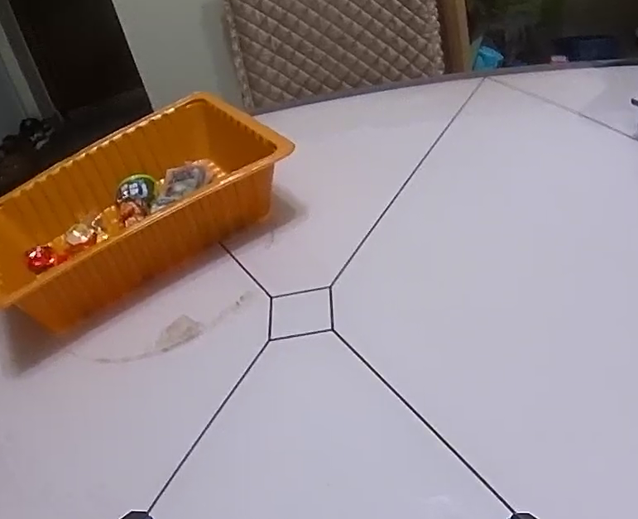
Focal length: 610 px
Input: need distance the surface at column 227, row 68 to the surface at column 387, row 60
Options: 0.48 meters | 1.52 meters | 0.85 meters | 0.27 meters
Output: 0.48 meters
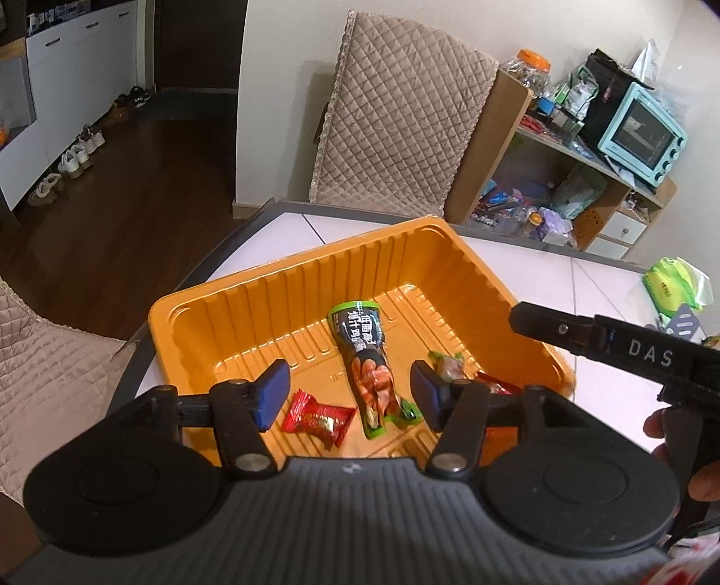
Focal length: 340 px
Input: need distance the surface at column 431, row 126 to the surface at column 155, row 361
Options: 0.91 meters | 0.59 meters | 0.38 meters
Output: 0.91 meters
